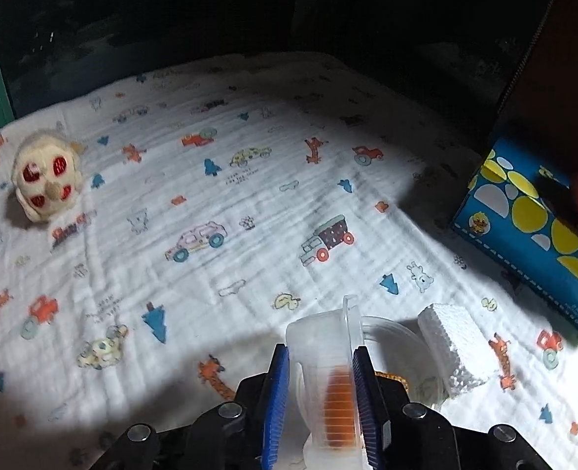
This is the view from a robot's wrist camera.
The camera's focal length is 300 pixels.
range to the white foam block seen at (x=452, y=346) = 15.2 cm
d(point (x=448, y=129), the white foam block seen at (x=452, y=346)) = 40.3 cm
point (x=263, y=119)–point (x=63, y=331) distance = 32.7 cm
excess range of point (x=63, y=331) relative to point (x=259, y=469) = 11.8 cm
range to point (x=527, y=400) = 15.8 cm
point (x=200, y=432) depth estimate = 6.3 cm
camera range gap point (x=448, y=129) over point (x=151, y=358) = 25.4 cm
